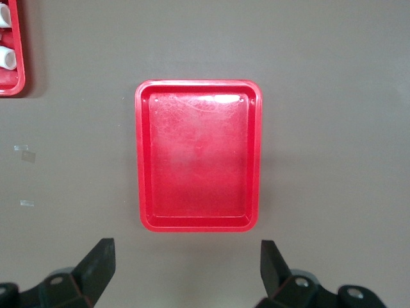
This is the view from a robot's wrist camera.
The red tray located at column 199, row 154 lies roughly 40.0 centimeters from the fingertips.
